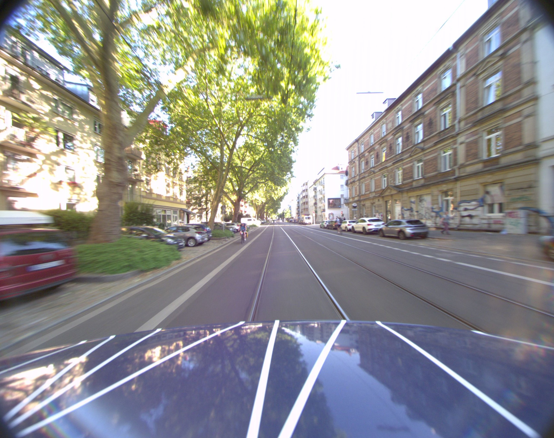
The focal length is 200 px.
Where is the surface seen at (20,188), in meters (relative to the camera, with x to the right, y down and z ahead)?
(-16.41, -1.92, 12.61)

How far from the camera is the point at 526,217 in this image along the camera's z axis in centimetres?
1166

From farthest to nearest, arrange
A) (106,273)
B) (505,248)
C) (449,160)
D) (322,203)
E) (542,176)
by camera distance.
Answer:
(322,203) → (449,160) → (542,176) → (505,248) → (106,273)

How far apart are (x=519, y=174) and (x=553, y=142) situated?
197 cm

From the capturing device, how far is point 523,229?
11.6 m

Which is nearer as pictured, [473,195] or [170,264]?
[170,264]

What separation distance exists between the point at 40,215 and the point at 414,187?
104 feet

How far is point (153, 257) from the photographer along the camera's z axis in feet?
24.6

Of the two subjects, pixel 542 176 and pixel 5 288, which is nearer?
pixel 5 288

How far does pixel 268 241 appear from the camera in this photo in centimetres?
1545

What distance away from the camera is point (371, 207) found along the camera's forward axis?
100 ft

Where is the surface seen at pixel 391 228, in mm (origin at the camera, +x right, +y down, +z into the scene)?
(8641, 705, 14888)

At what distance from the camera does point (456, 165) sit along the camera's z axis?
16.3 meters

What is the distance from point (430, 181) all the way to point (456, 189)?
2990mm

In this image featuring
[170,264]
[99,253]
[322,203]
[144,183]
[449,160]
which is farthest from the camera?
[322,203]

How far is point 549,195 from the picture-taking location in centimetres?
1072

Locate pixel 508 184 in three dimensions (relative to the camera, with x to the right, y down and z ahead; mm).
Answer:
(14695, -2191, 12540)

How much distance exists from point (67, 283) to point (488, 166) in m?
22.3

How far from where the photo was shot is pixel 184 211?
3552 cm

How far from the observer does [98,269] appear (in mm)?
5961

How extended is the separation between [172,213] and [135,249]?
28.3 m

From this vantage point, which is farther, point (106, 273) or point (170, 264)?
point (170, 264)

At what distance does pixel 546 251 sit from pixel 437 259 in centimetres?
288
